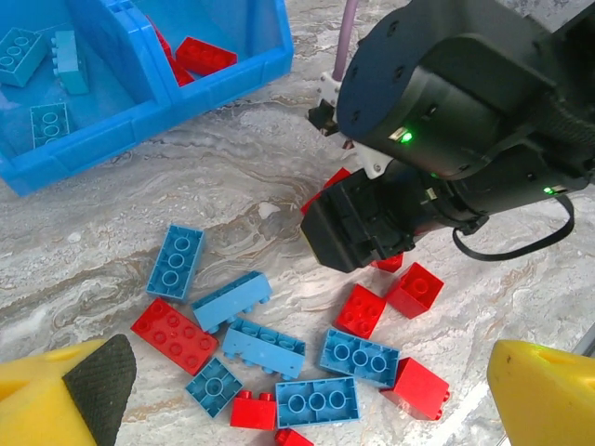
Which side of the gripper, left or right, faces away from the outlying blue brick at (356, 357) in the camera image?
Left.
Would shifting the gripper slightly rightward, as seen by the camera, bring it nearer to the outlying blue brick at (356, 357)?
Yes.
